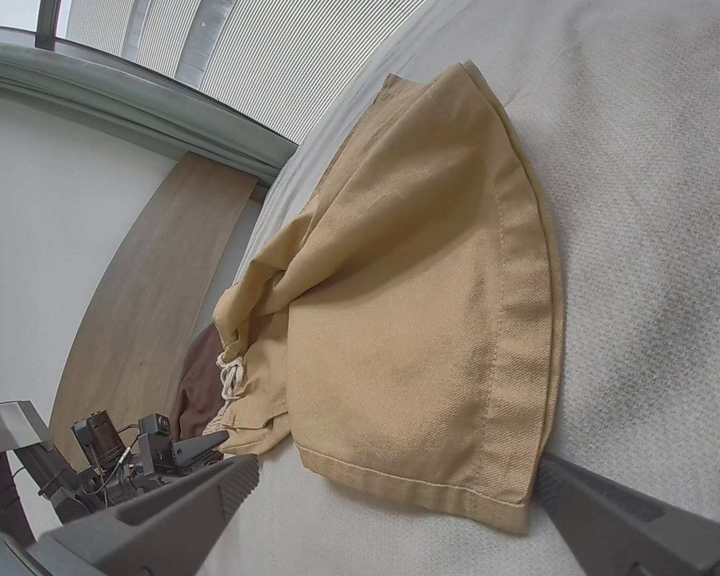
The direct distance between the surface at [251, 78] and the surface at [401, 230] works out to 1341 mm.
As for the surface at [251, 78] and the surface at [632, 358], the farther away is the surface at [251, 78].
Measured from the camera, the closer of the surface at [246, 245] and the surface at [308, 145] is the surface at [308, 145].
The distance of the surface at [246, 245] from the surface at [632, 358] is about 1279 mm.
